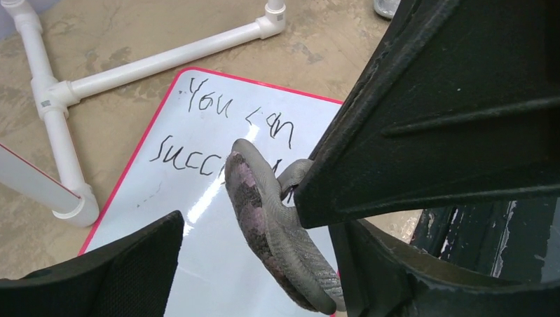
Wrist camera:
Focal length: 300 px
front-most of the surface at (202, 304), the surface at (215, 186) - the surface at (202, 304)
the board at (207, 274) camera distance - 34 centimeters
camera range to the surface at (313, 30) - 54 centimeters
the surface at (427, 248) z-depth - 37 centimeters
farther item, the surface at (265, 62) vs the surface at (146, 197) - the surface at (265, 62)
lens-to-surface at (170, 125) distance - 43 centimeters
